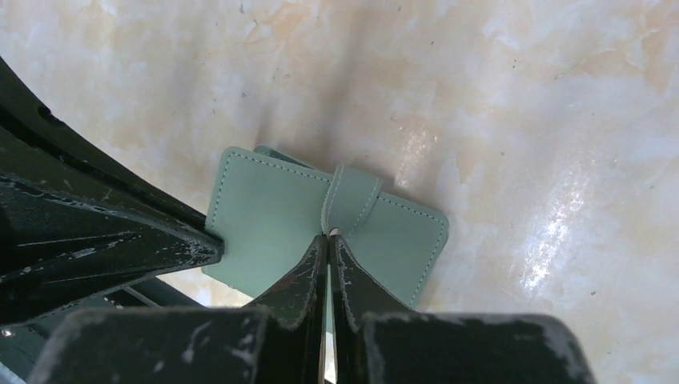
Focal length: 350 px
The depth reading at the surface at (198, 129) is 20.7 cm.
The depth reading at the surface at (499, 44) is 14.8 cm.
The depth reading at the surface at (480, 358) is 3.1 cm.
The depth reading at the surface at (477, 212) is 15.8 cm.
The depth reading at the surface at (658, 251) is 13.7 cm.
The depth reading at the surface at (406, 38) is 16.1 cm.
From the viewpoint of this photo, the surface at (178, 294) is 23.1 cm away.
